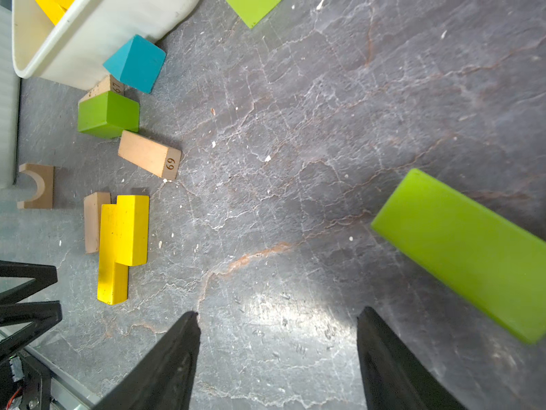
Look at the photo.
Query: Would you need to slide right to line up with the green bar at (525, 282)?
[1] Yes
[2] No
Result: [1] Yes
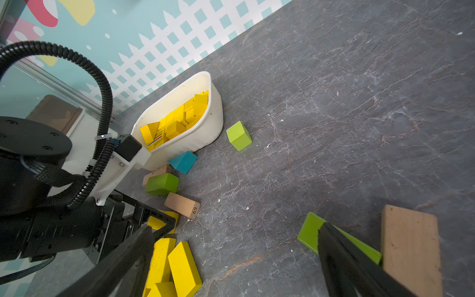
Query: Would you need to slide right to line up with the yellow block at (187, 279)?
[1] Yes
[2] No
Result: [2] No
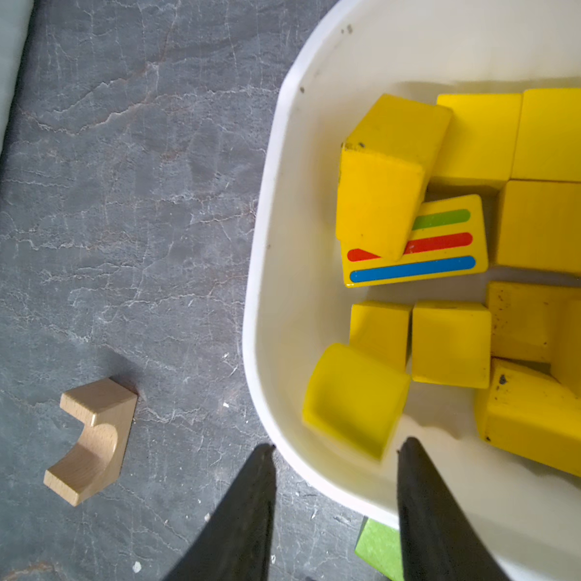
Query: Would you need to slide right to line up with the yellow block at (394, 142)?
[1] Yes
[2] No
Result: [1] Yes
